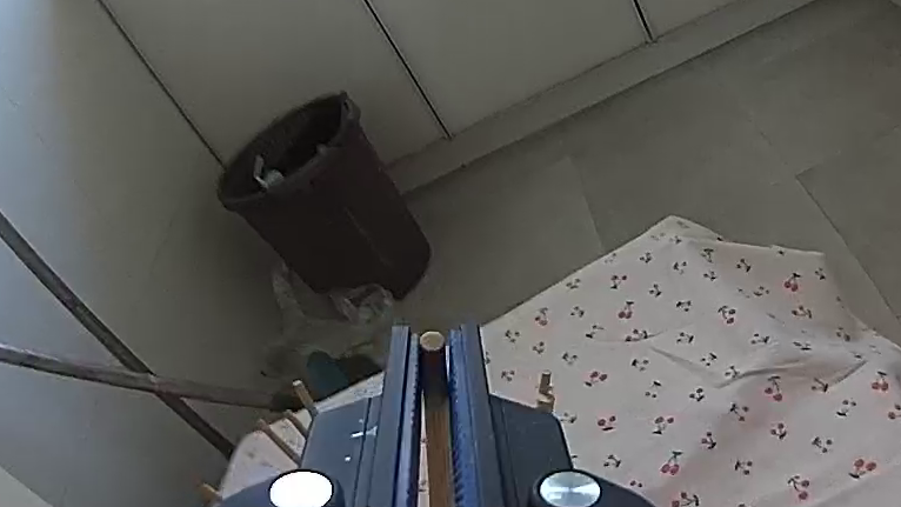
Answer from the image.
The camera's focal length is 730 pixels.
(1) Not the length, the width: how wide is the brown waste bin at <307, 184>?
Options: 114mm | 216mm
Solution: 216mm
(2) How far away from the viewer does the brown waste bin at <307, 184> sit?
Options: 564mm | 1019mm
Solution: 1019mm
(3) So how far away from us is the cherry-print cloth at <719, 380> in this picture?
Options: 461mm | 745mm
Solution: 461mm
